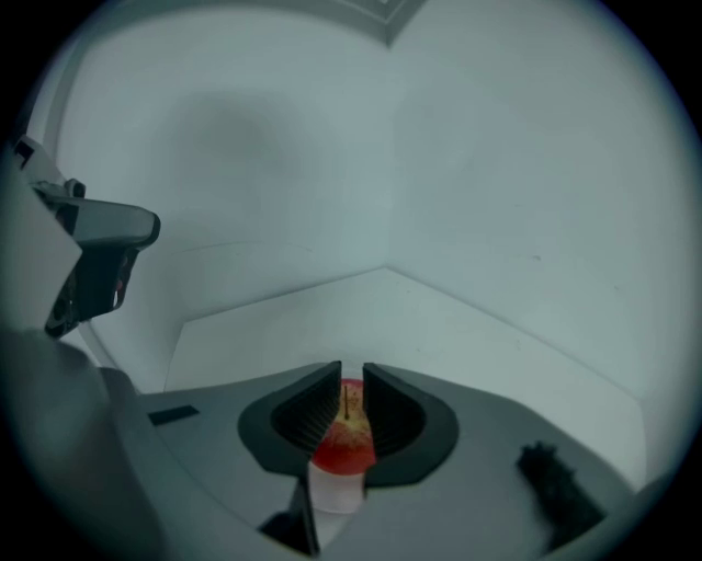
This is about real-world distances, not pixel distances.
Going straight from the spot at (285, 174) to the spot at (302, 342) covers 0.36m.
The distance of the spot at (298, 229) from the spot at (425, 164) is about 0.37m.
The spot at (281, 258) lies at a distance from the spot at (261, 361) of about 0.25m.
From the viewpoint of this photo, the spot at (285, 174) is 0.33m away.
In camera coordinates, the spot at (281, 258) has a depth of 0.40m.
